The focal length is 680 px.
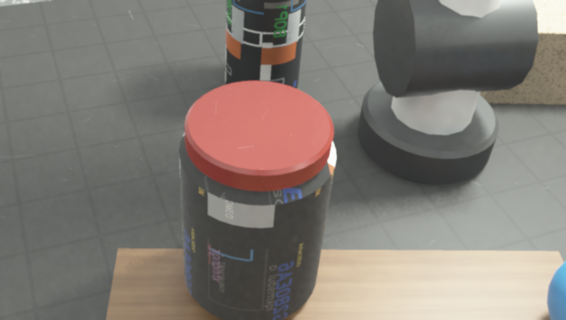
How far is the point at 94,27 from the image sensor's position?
67.9cm

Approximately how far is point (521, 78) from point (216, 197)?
0.871 ft

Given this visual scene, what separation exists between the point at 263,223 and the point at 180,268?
0.121 meters

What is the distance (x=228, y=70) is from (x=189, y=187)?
0.243 meters

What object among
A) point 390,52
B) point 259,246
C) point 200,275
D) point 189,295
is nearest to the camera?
point 259,246

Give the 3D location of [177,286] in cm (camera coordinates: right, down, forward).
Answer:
(-6.9, 8.3, 45.0)

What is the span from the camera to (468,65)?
0.479m

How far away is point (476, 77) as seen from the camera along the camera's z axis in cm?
49.0

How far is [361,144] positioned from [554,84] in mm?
197

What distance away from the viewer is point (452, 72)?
0.479 m

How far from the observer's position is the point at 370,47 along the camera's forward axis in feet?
2.258

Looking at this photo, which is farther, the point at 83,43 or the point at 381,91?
the point at 83,43

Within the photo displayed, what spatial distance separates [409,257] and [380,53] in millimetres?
158

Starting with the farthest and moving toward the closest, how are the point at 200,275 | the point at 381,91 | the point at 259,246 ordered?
1. the point at 381,91
2. the point at 200,275
3. the point at 259,246

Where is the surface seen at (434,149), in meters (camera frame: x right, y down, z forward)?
(0.115, -0.008, 0.520)

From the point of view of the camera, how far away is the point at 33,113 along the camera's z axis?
22.59 inches

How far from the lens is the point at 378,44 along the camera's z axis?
53.3cm

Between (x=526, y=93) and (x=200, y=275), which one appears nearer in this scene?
(x=200, y=275)

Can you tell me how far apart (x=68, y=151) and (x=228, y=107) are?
0.213 m

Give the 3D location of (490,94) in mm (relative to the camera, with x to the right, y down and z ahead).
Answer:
(188, -60, 622)

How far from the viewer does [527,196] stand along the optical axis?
1.769 ft

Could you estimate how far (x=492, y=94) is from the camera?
24.49 inches

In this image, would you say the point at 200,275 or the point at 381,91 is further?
the point at 381,91
